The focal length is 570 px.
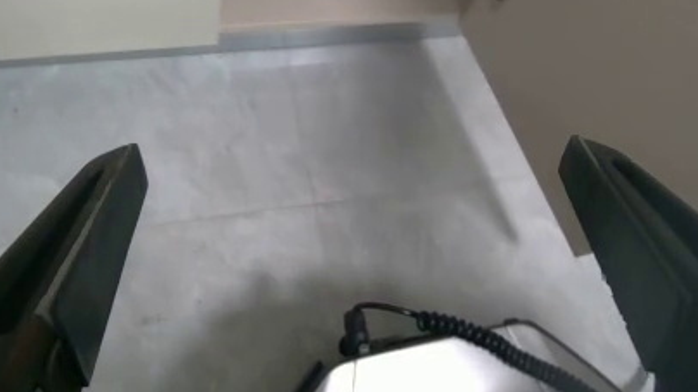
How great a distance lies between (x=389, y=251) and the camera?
85.5cm

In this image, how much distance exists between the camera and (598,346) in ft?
3.013

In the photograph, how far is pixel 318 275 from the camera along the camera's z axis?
817mm

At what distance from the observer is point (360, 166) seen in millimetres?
875

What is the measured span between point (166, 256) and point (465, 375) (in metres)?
0.426

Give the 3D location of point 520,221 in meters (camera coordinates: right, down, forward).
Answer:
(0.275, 0.043, 0.930)

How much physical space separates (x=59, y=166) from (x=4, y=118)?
104 mm

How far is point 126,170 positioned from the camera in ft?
0.553

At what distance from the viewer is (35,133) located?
75.6cm

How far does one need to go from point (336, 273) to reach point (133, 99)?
39.3 centimetres

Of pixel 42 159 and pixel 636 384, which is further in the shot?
pixel 636 384

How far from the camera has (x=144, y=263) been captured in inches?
29.66

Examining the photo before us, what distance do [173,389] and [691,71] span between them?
27.29 inches

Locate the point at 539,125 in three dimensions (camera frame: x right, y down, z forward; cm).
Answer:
(24.6, -9.2, 74.8)

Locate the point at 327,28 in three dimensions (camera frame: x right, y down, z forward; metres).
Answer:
(-0.033, -0.234, 0.785)

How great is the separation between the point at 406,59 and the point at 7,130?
620mm

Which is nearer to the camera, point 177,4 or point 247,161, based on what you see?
point 177,4

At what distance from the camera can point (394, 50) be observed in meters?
0.948

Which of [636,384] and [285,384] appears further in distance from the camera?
[636,384]

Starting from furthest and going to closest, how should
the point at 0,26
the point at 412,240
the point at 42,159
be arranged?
the point at 412,240 > the point at 42,159 > the point at 0,26

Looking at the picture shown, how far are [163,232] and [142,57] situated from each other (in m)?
0.271

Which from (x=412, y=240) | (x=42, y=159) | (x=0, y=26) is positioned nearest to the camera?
(x=0, y=26)

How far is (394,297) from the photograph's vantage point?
0.838 metres
